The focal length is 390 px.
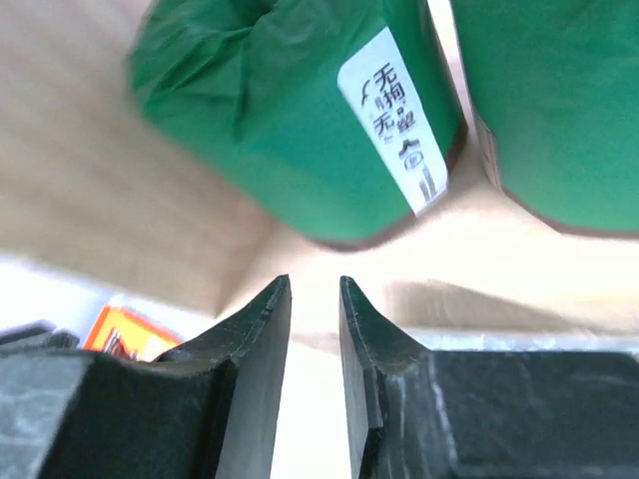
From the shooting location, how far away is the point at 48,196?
0.144 metres

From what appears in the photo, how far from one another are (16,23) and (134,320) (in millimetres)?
460

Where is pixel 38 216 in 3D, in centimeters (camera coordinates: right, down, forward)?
(-10.5, -0.8, 14.1)

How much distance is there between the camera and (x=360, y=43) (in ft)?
0.362

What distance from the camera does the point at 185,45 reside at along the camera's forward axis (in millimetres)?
133

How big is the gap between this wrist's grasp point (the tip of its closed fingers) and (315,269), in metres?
0.061

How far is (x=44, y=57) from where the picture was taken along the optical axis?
149 millimetres

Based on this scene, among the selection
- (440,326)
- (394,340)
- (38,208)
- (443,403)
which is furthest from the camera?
(440,326)

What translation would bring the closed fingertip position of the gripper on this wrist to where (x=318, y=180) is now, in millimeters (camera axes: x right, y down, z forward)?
(2, -39, -7)

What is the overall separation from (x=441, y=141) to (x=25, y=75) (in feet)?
0.517

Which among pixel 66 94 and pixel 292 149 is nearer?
pixel 292 149

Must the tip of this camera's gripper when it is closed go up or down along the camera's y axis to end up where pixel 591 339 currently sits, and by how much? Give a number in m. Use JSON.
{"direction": "down", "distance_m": 0.021}

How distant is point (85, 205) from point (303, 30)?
11.0 cm

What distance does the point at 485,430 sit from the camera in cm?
3.0

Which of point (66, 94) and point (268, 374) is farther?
point (66, 94)

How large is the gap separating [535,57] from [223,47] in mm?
92

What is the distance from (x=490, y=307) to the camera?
16.7cm

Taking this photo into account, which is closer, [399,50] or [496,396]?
[496,396]

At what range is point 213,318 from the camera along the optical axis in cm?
22.3

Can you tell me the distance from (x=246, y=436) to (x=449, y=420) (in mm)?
62

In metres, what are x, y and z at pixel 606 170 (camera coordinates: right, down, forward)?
(0.079, -0.019, 0.109)

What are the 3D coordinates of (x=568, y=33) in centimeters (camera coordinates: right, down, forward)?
(4.9, -4.2, 7.9)

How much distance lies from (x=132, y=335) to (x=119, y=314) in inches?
1.72

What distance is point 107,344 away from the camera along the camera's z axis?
535mm

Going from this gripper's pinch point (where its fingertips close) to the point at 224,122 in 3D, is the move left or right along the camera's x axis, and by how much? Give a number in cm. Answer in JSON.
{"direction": "left", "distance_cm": 2.7}

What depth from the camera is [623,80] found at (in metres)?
0.080

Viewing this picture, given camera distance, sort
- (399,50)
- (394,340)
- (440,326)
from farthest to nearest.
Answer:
(440,326) → (399,50) → (394,340)
